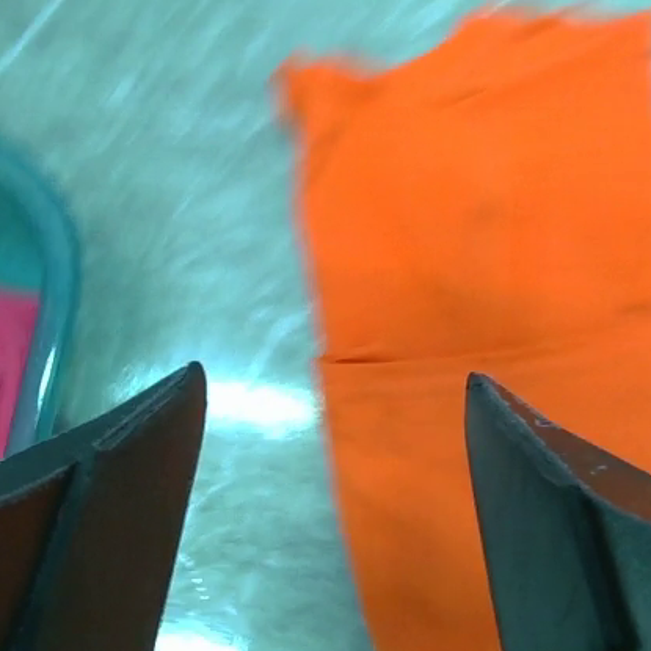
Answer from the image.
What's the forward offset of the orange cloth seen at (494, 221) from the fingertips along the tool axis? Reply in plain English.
Along the gripper's pointing direction, the orange cloth seen at (494, 221) lies ahead of the fingertips by 19.0cm.
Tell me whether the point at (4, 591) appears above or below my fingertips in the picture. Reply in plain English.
The point at (4, 591) appears below the fingertips in the picture.
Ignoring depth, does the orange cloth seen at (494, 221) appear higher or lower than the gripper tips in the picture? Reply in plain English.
In the picture, the orange cloth seen at (494, 221) appears higher than the gripper tips.
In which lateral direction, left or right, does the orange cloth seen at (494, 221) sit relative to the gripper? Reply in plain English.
Aligning the TCP with the orange cloth seen at (494, 221) requires a shift to the right.
